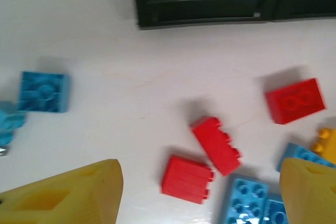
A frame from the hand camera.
1. In the image from the wrist camera, what shift lines the gripper up on the containers seen at (203, 14)?
Right 0.3cm, up 2.8cm
2. Relative to the hand, does the stray blue brick seen at (44, 93) fall on the left or right?
Left
3. How far must the end effector move forward until its tips are level with the containers seen at (203, 14)?
14.8cm
